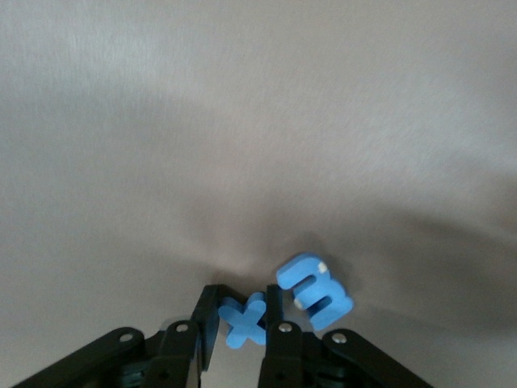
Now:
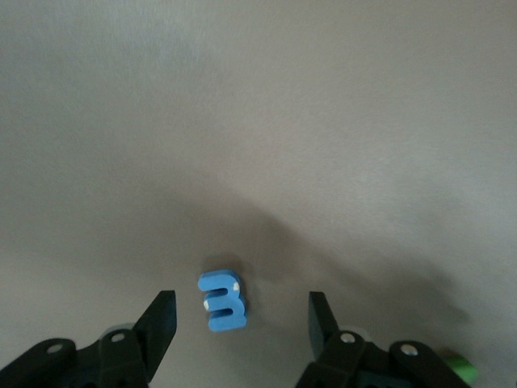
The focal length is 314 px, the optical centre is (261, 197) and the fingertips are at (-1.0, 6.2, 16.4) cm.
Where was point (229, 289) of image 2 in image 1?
[316, 273]
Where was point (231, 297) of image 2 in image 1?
[322, 282]
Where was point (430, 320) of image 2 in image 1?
out of view
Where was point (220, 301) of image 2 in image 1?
[312, 293]
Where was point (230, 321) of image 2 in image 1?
[334, 310]
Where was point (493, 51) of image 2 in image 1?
out of view
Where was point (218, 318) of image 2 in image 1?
[319, 313]
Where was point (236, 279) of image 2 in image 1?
[319, 258]
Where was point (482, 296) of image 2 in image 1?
out of view
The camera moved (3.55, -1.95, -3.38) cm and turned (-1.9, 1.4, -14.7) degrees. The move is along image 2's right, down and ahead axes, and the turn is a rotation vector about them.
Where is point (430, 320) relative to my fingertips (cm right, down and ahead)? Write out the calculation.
Same point in image 1: out of view, so can't triangulate
Depth by eye ≈ 20.0 cm
Right of the camera ≈ 10.9 cm
Down from the camera ≈ 7.9 cm
Offset = (right, down, depth) − fingertips = (10.9, 7.9, 20.0) − (-1.0, 6.2, 16.4) = (11.9, 1.7, 3.6) cm
Would the fingertips close on that exact spot? no
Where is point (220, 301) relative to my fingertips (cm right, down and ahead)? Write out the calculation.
Same point in image 1: (312, 293)
Lens distortion: small
With the camera's turn undone = (312, 293) rotated by (1.9, -1.4, 14.7) degrees = (279, 290)
Disparity in x = 279 − 220 = 59 px
Pixels from centre = 279 − 261 = 18 px
Depth = (focal length × move right − pixels from centre × move ahead) / disparity = (314 × 3.55 − 18 × (-3.38)) / 59 = (1114.7 − (-60.84)) / 59 = 1175.54 / 59 = 19.9 cm
Right of the camera = (x − centre x) × depth / focal length = (220 − 261) × 19.9 / 314 = -2.6 cm
Down from the camera = (y − centre y) × depth / focal length = (301 − 197) × 19.9 / 314 = 6.6 cm
Offset = (right, down, depth) − fingertips = (-2.6, 6.6, 19.9) − (-1.0, 6.2, 16.4) = (-1.6, 0.4, 3.5) cm
Would the fingertips close on that exact spot? no
